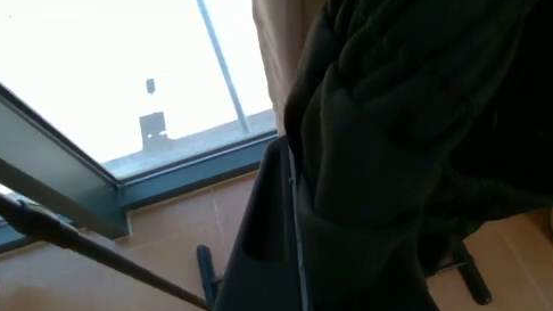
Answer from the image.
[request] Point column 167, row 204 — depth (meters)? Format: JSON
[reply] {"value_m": 1.289}
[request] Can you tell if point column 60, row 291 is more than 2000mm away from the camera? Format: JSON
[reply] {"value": false}
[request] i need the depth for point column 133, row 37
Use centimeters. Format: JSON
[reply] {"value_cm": 83.0}
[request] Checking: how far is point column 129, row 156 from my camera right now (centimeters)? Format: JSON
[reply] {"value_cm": 118.2}
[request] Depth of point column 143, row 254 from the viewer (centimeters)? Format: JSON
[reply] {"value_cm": 121.1}
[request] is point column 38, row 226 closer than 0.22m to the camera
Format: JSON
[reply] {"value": false}
